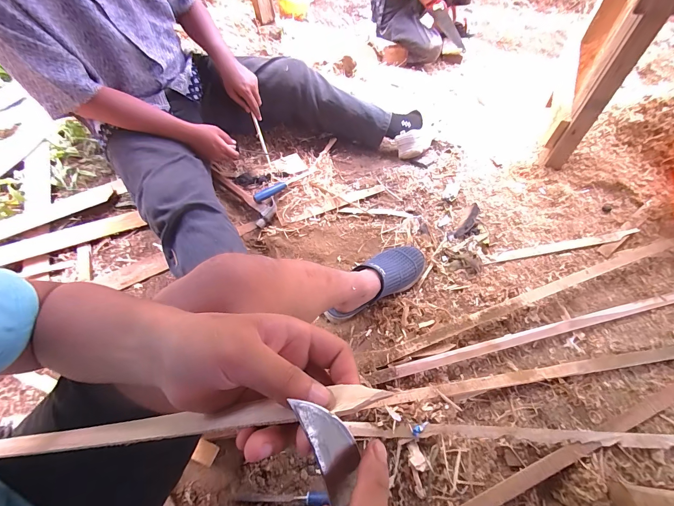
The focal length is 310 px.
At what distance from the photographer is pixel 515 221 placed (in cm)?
84.3

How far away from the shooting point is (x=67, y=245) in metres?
0.848

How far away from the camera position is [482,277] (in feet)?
2.463

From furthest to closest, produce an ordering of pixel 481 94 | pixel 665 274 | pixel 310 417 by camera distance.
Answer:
pixel 481 94, pixel 665 274, pixel 310 417

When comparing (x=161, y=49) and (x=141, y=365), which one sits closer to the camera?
(x=141, y=365)

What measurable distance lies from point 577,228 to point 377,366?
648mm

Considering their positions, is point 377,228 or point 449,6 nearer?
point 377,228

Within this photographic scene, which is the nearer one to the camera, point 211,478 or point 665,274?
point 211,478

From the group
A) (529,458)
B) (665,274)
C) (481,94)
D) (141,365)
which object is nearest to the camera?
(141,365)

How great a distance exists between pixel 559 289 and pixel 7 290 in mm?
882

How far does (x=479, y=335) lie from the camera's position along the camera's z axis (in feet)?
2.218

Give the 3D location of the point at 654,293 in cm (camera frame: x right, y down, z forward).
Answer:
(71.7, 9.2, 70.3)

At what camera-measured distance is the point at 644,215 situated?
808mm

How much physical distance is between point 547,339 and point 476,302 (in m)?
0.154

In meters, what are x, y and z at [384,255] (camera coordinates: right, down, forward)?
(0.115, 0.006, 0.748)

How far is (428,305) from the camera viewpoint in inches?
28.13

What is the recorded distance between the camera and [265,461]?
0.550m

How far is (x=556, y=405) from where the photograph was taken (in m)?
0.586

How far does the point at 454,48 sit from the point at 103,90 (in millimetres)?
2187

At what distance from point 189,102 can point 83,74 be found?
0.787 feet

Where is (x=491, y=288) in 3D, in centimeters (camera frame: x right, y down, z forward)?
(36.4, 8.2, 73.1)

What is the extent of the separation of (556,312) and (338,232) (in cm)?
54.6

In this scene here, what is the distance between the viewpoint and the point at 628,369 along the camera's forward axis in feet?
2.011
